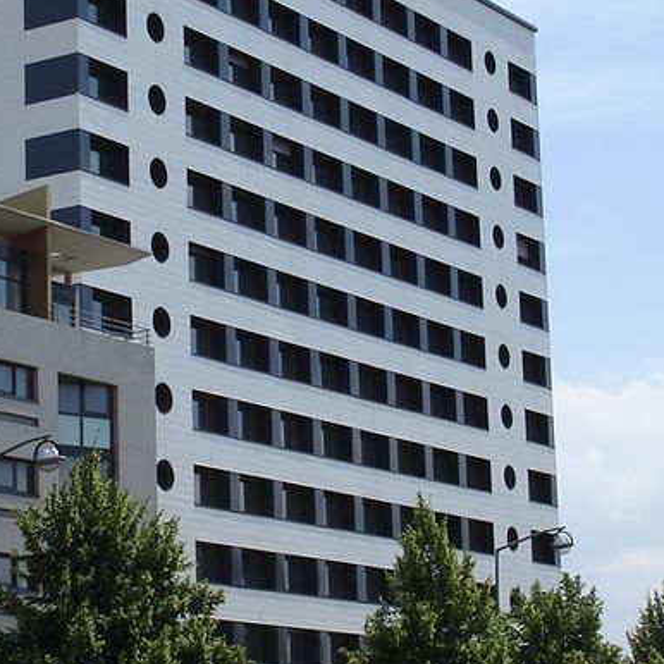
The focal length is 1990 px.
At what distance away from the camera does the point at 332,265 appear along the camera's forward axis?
69.9 meters

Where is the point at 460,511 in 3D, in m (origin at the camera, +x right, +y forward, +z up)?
(4.81, 75.41, -6.78)

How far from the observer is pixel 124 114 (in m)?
60.7

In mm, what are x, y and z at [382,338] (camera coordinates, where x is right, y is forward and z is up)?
(1828, 72405, -218)

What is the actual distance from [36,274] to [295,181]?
16.1 metres

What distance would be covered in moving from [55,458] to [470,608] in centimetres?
1780

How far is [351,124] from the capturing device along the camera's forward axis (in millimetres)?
72744

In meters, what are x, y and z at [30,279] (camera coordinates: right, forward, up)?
(-8.38, 54.78, 1.46)

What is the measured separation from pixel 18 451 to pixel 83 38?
14.1 m

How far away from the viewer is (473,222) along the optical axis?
79.6 meters

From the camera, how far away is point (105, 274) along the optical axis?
2325 inches

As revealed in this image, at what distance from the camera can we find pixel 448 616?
188 ft

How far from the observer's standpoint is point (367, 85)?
73.7 meters

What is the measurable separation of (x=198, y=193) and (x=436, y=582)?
1510 cm

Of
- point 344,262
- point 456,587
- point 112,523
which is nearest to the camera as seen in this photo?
point 112,523

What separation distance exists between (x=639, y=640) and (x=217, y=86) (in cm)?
2398

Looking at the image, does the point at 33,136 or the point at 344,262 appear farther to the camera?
the point at 344,262

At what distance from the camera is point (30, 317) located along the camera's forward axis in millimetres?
53074

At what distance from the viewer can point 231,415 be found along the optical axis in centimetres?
6367

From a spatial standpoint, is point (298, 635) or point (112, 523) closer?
point (112, 523)

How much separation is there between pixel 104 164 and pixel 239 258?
6.91 meters

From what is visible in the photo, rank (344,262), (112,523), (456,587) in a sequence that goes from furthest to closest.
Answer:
(344,262)
(456,587)
(112,523)
